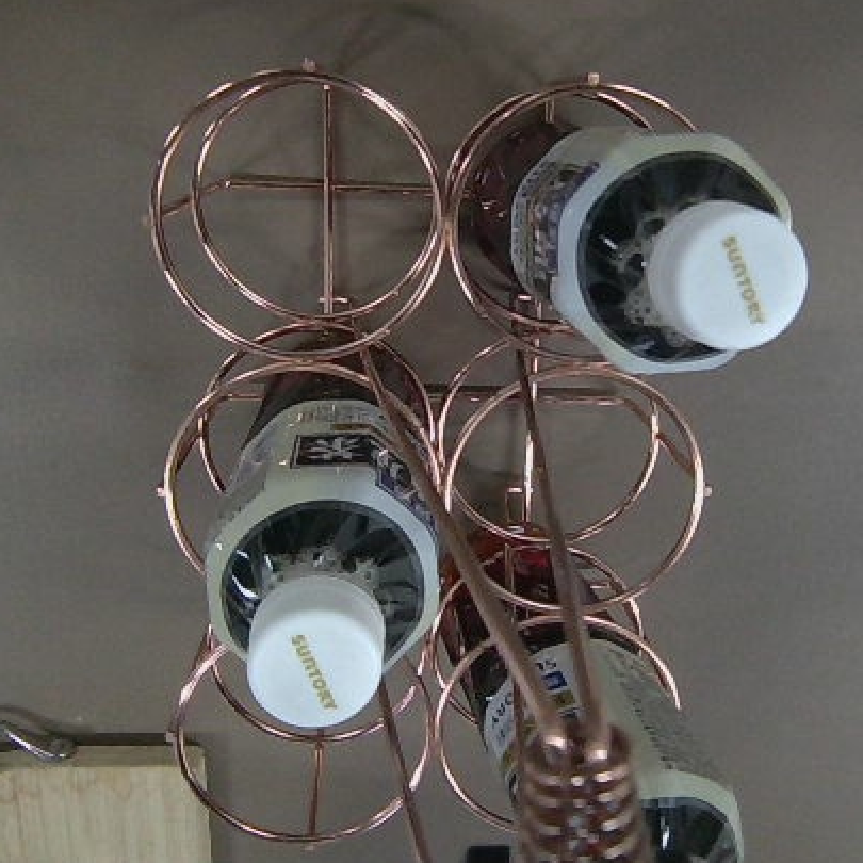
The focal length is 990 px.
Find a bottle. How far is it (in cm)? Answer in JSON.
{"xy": [322, 552], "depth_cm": 25.5}
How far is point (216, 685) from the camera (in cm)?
46.7
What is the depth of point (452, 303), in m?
0.421
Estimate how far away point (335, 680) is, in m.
0.230
